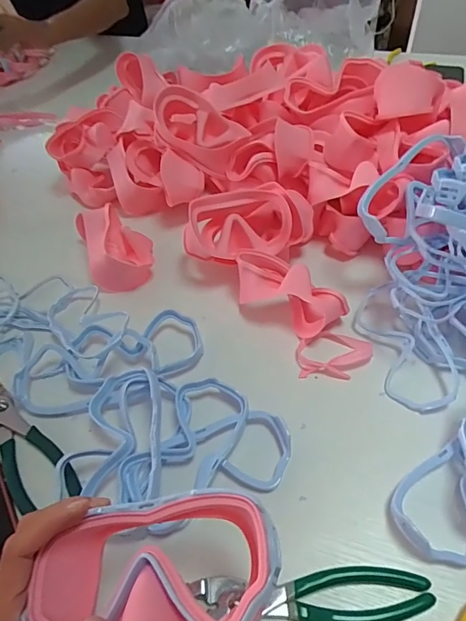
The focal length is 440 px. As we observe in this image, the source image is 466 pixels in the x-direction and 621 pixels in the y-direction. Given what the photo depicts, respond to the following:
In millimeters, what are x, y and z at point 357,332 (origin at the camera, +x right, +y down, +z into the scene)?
(145, 25, 511)

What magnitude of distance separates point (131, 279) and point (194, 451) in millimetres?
254

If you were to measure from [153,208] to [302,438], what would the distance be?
41.4 centimetres

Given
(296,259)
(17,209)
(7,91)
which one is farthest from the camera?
(7,91)

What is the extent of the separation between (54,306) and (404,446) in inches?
17.05

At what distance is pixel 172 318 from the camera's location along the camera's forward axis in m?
0.52

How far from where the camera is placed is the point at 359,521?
1.338ft

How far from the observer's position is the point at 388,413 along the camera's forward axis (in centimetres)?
44.5

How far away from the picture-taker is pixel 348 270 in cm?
57.4

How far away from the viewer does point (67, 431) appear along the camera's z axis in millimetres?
459

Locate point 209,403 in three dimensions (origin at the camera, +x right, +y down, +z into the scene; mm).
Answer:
(-25, 99, 467)

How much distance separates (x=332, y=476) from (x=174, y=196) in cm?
41.1

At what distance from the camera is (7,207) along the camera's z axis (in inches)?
28.65

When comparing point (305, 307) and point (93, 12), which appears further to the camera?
point (93, 12)

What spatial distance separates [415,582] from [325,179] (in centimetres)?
43.8

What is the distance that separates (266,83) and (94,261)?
407 millimetres

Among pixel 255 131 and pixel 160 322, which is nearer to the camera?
pixel 160 322

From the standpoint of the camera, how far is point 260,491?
404mm

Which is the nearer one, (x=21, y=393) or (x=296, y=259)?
(x=21, y=393)

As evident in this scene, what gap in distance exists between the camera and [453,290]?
0.47 meters

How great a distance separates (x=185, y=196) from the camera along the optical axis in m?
0.63

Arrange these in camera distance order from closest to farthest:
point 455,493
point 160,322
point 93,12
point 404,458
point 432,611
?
point 432,611
point 455,493
point 404,458
point 160,322
point 93,12

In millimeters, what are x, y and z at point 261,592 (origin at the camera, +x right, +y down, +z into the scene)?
(15, 149, 232)
